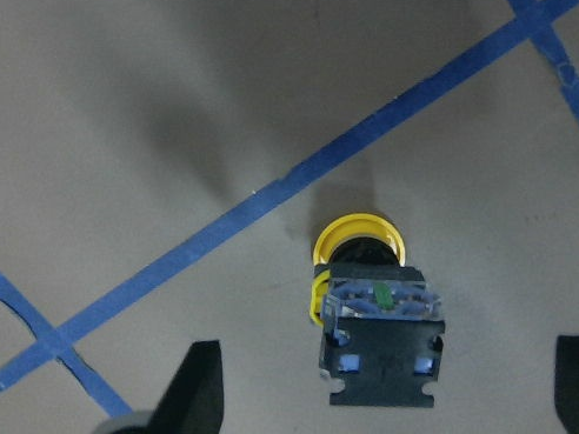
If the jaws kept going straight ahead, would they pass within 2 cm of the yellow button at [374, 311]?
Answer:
yes
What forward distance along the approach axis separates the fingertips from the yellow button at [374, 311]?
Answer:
about 0.5 cm
